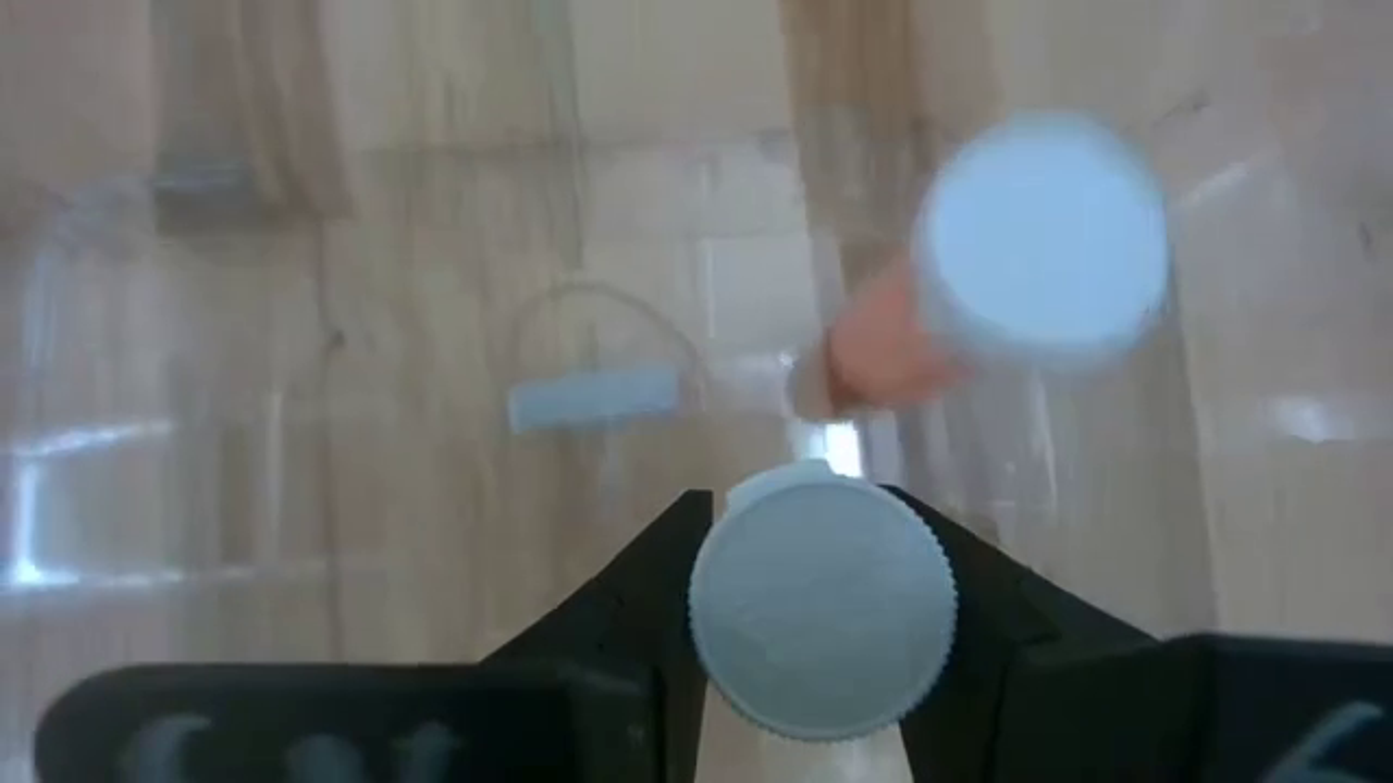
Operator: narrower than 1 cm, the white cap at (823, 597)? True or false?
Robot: False
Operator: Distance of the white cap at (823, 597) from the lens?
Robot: 7 cm
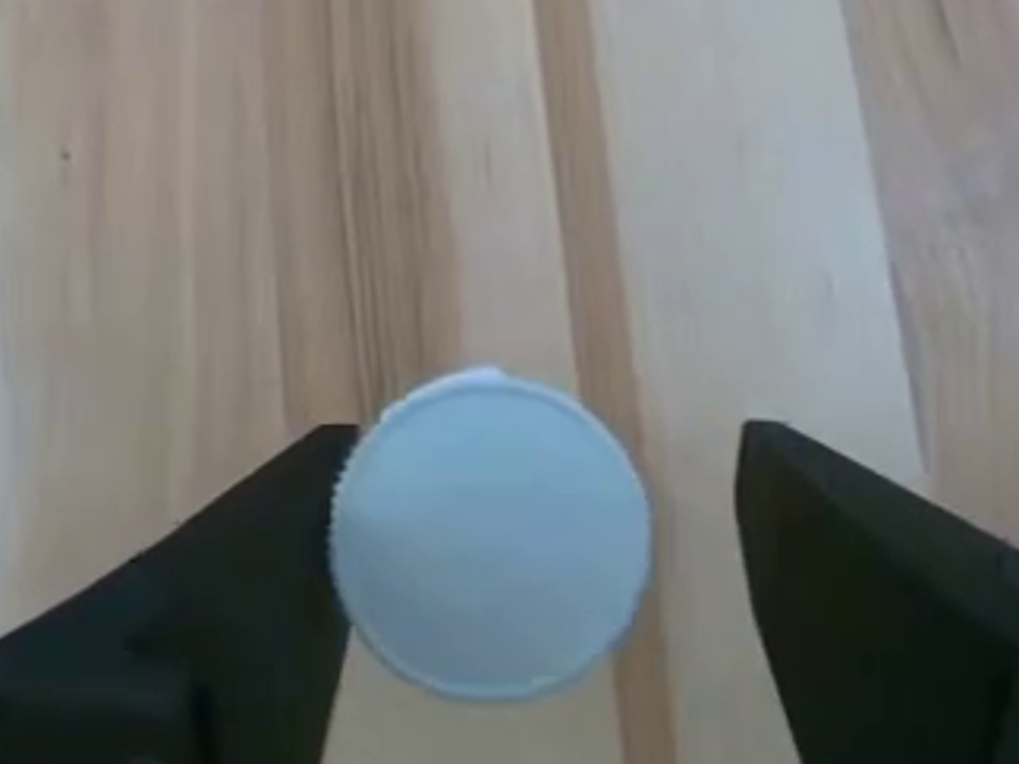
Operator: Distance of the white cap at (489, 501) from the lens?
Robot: 8 cm
